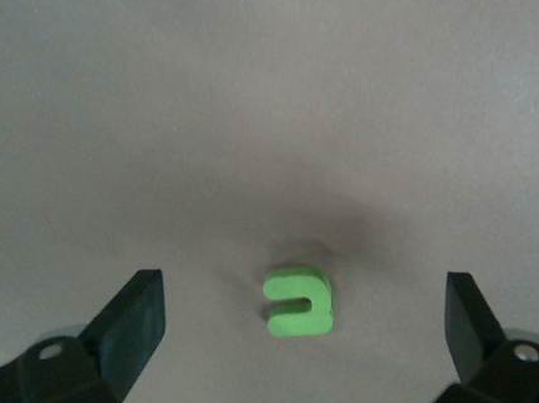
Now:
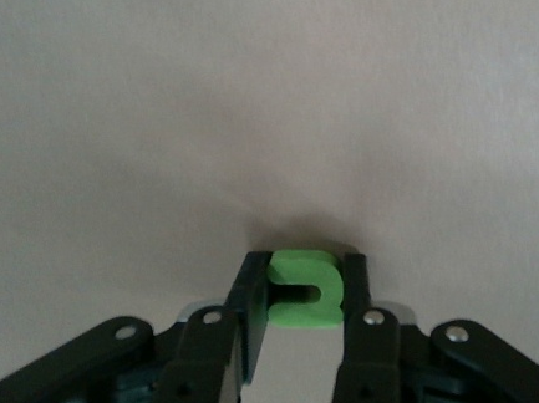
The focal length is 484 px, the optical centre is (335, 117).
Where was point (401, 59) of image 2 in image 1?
[444, 77]
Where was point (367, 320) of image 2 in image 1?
on the gripper
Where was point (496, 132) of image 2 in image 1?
[527, 141]
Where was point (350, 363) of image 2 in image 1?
on the gripper
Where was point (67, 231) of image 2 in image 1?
[155, 225]
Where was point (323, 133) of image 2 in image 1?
[375, 142]
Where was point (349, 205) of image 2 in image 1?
[397, 205]
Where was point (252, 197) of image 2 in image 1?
[313, 196]
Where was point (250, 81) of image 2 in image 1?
[313, 96]
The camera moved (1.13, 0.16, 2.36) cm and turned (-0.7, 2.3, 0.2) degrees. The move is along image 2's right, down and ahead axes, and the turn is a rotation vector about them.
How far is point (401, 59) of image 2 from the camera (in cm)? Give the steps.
Same point in image 1: (444, 77)
Lens distortion: small
With the camera's turn undone = (444, 77) rotated by (0.7, -2.3, -0.2) degrees = (424, 71)
Parallax in x = 424 − 401 = 23 px
Pixels from centre = 424 − 335 = 89 px
Depth = (focal length × move right − pixels from centre × move ahead) / parallax = (484 × 1.13 − 89 × 2.36) / 23 = (546.92 − 210.04) / 23 = 336.88 / 23 = 14.6 cm
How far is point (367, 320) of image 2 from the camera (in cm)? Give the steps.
Same point in image 1: it moves with the camera, so can't triangulate
Depth ≈ 11.7 cm
